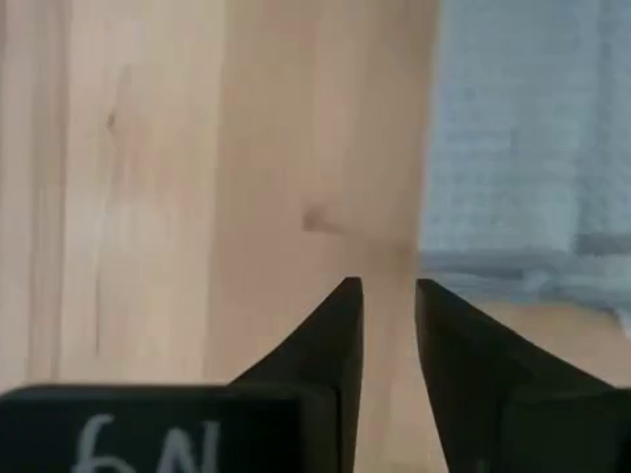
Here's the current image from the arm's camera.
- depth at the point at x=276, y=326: 20.5cm.
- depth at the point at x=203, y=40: 21.4cm.
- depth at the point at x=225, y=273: 21.3cm.
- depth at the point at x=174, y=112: 22.1cm.
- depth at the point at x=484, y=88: 16.8cm.
